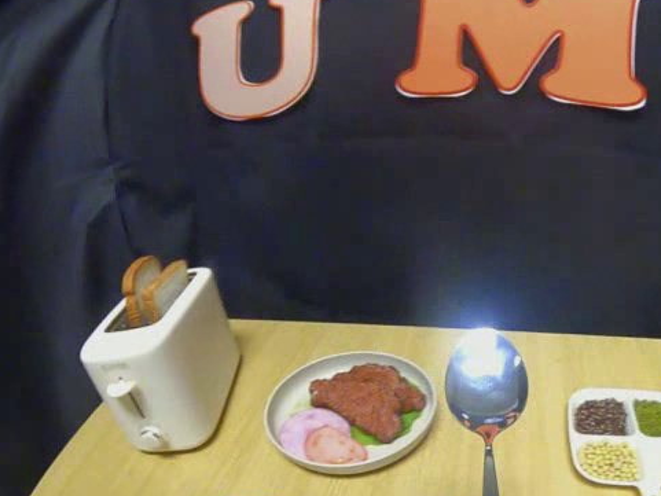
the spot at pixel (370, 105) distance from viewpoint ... 64.0 cm.
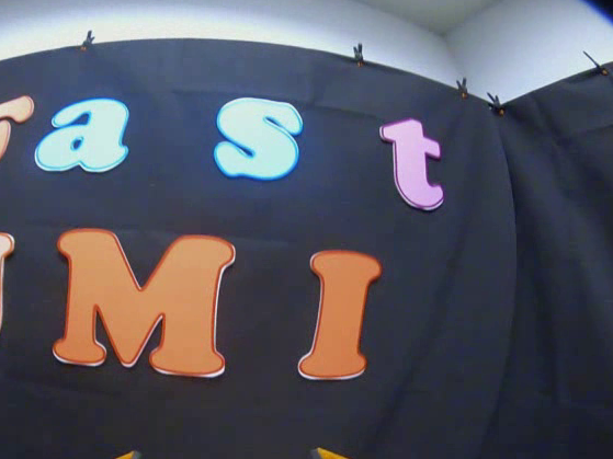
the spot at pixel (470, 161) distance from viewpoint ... 85.6 cm.
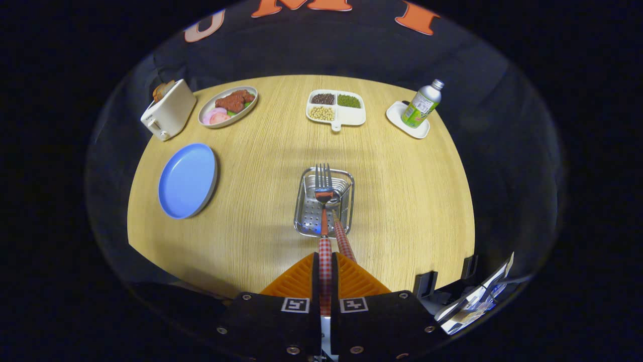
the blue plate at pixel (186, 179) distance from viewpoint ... 30.1 cm.
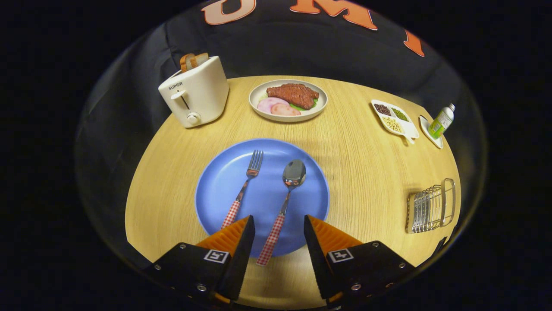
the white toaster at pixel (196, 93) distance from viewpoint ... 22.9 cm.
